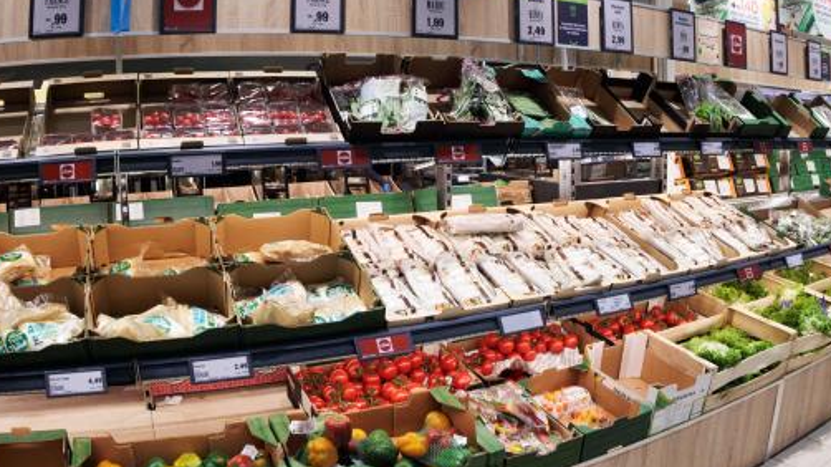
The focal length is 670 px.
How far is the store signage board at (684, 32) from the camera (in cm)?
398.4
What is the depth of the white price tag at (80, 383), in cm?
198.1
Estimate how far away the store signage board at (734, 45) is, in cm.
443.0
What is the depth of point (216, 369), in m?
2.080
